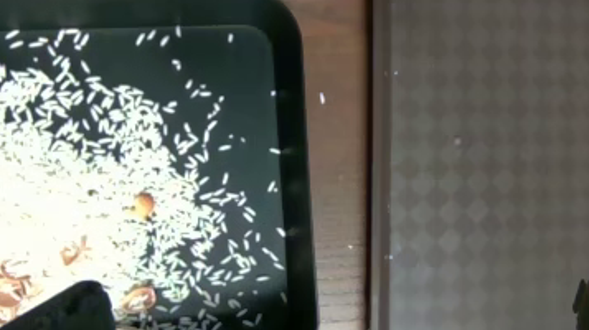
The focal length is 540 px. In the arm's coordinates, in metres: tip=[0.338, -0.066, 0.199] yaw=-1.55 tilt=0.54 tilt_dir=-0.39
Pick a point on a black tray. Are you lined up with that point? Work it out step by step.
Black tray: at (249, 68)
Spot straight below the gripper: (250, 190)
Gap right in the picture ~ -0.002 m
Gap up in the picture ~ 0.067 m
Picture right, in the arm's axes = (cos(yaw), sin(yaw)) = (cos(-1.55), sin(-1.55)) = (0.021, -1.000)
Picture up, in the arm's axes = (-sin(yaw), cos(yaw)) = (1.000, 0.021)
Move = gap right * picture right + gap up * picture up = -0.002 * (0.021, -1.000) + 0.067 * (1.000, 0.021) = (0.067, 0.003) m
Target = tip + move = (0.338, -0.066) + (0.067, 0.003) = (0.405, -0.063) m
Length of the move = sqrt(0.067**2 + 0.003**2) = 0.067 m
Lined up (within 0.02 m)? 0.067 >= 0.02, so no
